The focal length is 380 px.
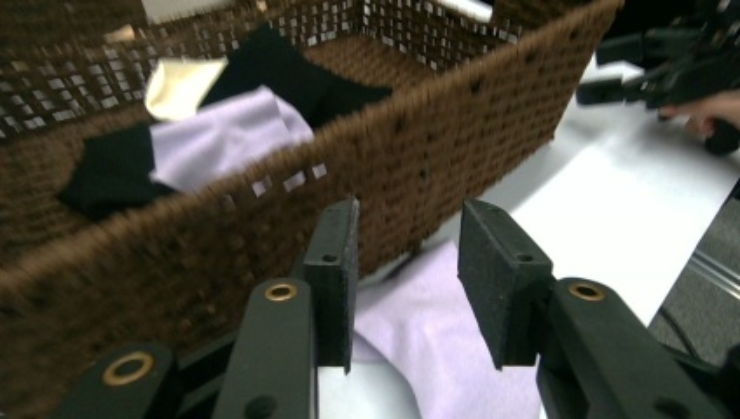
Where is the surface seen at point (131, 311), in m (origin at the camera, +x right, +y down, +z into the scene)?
(-0.076, 0.033, 0.120)

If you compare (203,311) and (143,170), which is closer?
(203,311)

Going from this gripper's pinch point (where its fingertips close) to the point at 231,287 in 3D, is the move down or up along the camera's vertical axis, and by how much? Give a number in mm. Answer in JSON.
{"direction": "down", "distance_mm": 23}

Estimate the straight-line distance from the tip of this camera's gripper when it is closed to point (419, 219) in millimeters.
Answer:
122

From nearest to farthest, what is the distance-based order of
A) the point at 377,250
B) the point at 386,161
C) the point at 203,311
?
1. the point at 203,311
2. the point at 386,161
3. the point at 377,250

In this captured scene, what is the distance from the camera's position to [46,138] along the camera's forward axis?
0.28 metres

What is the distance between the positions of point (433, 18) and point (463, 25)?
3.5cm

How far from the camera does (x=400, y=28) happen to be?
0.40 m

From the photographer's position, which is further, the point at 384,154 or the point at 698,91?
the point at 698,91

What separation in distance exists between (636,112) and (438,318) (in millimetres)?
342

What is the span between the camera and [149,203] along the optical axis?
0.22 metres

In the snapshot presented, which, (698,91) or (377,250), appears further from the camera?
(698,91)

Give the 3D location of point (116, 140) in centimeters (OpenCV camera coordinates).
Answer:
(-18.3, -5.0, 27.0)

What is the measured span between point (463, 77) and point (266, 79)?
177mm

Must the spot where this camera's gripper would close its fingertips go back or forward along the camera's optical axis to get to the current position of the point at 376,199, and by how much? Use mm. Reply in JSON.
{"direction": "forward", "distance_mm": 71}

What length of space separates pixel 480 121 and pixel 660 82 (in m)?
0.20

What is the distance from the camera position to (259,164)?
0.401ft

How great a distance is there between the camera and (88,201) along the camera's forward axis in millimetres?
202

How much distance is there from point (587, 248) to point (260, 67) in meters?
0.28

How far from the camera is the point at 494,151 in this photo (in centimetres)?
25.5

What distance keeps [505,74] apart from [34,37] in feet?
1.01

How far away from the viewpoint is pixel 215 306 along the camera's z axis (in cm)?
14.9

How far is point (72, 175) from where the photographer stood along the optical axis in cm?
25.4

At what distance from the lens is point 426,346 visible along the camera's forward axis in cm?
19.9

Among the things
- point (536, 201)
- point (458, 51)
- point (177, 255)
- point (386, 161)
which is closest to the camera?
point (177, 255)

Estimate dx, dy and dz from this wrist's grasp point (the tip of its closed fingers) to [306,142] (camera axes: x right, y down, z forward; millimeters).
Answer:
(-32, -31, 18)

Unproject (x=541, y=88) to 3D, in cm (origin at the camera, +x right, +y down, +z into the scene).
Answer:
(11.3, -8.0, 24.8)
